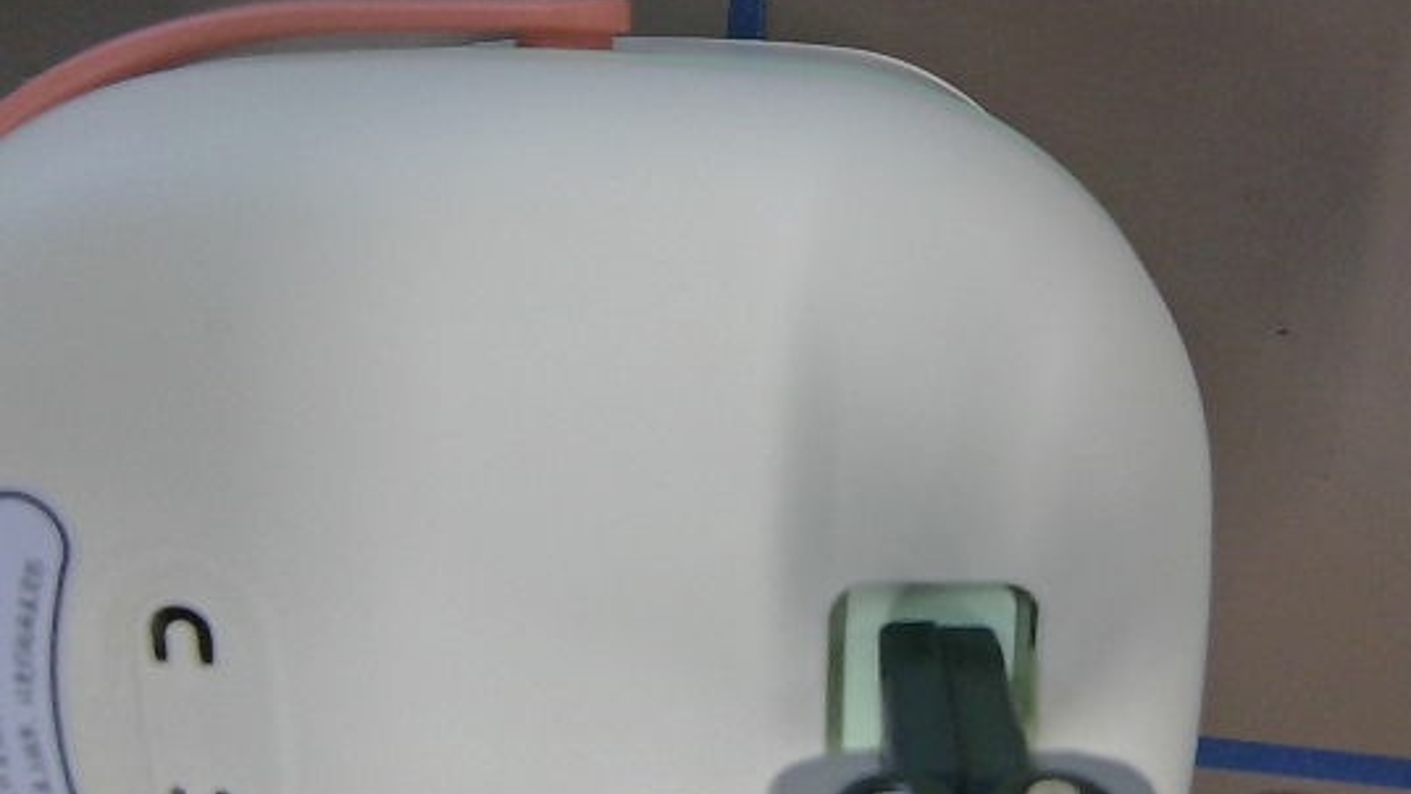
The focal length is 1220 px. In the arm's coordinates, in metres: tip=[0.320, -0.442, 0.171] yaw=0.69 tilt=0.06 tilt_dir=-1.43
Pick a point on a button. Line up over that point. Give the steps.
Button: at (857, 677)
Where the gripper would land: (910, 363)
Offset right in the image ~ -0.010 m
Offset up in the image ~ 0.007 m (measured parallel to the ground, though from here the point appears below the landing spot)
Image right, in the arm's axes = (cos(yaw), sin(yaw)) = (cos(0.69), sin(0.69)) = (0.771, 0.637)
Image up, in the arm's axes = (-sin(yaw), cos(yaw)) = (-0.637, 0.771)
Move = offset right * image right + offset up * image up = -0.010 * (0.771, 0.637) + 0.007 * (-0.637, 0.771) = (-0.012, -0.001) m
Goal = tip + move = (0.320, -0.442) + (-0.012, -0.001) = (0.308, -0.443) m
Distance to move = sqrt((-0.012)**2 + (-0.001)**2) = 0.012 m
Lined up already (within 0.02 m)? 0.012 < 0.02, so yes
